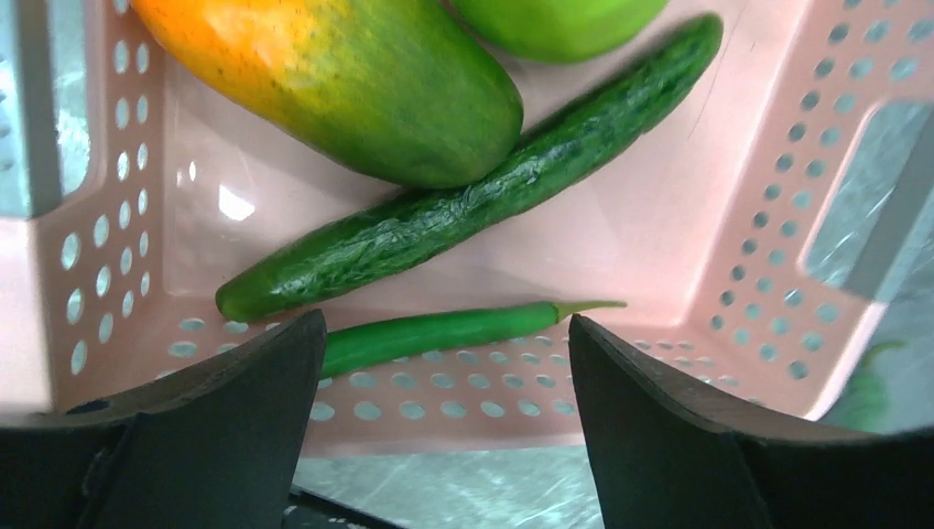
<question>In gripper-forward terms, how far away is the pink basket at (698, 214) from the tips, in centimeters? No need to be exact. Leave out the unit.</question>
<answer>10</answer>
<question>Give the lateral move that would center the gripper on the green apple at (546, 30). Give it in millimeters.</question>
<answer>31 right</answer>
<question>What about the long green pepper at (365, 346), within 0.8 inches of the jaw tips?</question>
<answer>No.</answer>
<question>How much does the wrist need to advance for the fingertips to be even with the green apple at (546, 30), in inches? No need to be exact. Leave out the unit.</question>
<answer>3</answer>
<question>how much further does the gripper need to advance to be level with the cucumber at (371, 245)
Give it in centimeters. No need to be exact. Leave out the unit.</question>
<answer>4</answer>
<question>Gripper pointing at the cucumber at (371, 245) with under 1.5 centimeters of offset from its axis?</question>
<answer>No.</answer>
